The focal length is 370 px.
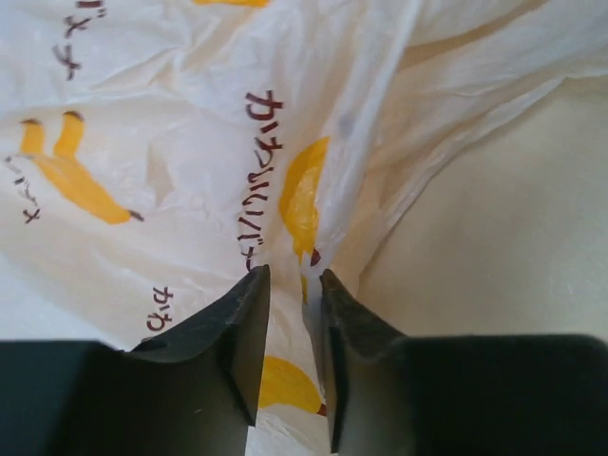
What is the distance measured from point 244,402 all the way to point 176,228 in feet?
0.35

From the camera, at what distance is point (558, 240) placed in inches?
5.49

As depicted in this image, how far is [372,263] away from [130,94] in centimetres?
14.3

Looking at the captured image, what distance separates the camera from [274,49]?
0.15 metres

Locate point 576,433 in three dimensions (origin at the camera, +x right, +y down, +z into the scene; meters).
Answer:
(0.021, 0.016, 0.029)

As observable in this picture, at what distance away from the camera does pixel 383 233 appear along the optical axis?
0.16 meters

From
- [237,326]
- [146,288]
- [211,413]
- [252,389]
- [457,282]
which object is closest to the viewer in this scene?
[211,413]

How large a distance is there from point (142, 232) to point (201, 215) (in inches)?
1.47

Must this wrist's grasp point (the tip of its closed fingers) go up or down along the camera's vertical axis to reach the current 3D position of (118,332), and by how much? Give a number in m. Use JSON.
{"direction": "down", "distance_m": 0.035}

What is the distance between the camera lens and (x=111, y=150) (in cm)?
18.6

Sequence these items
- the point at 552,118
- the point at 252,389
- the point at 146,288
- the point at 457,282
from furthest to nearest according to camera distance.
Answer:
the point at 146,288, the point at 457,282, the point at 552,118, the point at 252,389

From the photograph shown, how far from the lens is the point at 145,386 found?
45 millimetres

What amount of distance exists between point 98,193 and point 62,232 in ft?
0.12

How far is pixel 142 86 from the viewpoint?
0.581ft

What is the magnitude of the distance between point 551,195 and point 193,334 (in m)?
0.13

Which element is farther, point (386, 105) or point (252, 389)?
point (386, 105)

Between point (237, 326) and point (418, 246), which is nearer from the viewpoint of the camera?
point (237, 326)

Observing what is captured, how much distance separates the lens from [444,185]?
15.4 cm

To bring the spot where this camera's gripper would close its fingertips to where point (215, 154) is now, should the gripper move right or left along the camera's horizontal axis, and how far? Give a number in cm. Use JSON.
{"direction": "left", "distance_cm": 3.6}

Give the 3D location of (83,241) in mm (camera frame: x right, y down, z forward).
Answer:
(-120, 4, 197)

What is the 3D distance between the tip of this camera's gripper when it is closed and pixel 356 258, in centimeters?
3.4

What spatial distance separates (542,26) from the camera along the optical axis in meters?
0.12

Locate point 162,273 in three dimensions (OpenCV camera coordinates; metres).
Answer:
(-0.072, 0.020, 0.185)

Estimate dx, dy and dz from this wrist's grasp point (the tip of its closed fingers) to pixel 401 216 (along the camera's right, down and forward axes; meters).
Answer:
(0.047, -0.024, 0.013)

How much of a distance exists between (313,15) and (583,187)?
123mm

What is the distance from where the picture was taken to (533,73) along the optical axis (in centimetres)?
13.2
